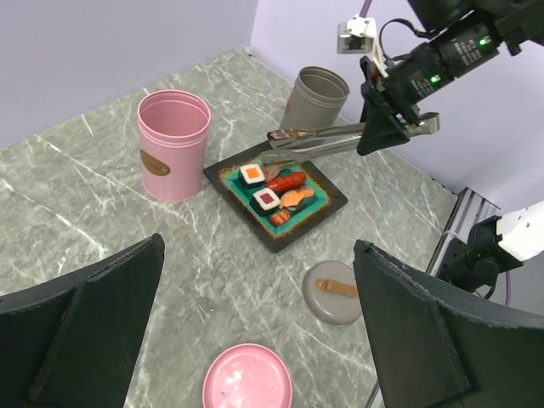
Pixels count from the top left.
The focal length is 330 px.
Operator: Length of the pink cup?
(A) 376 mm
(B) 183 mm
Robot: B
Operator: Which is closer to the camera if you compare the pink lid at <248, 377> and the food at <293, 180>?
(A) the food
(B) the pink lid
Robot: B
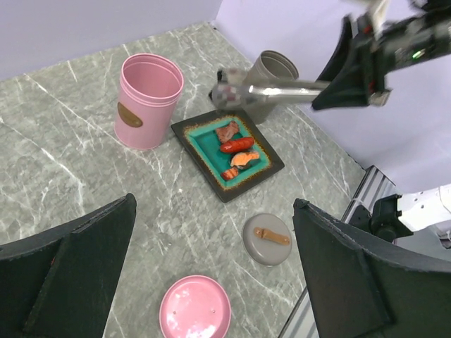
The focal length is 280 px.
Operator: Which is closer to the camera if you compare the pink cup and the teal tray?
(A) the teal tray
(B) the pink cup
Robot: B
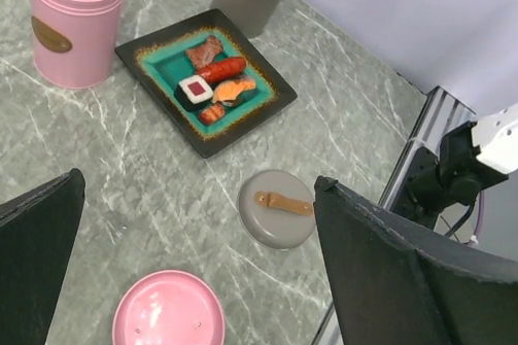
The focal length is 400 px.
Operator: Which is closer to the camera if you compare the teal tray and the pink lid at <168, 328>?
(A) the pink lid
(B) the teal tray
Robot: A
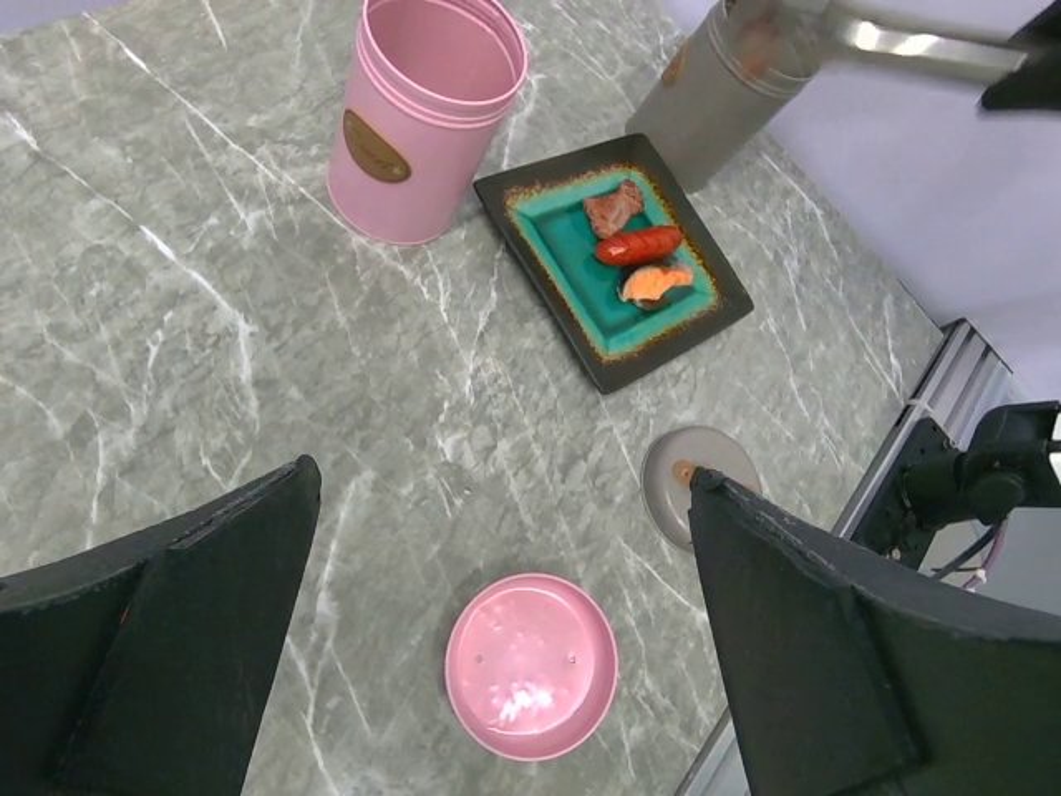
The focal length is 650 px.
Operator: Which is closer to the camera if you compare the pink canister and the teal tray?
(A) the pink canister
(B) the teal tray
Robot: A
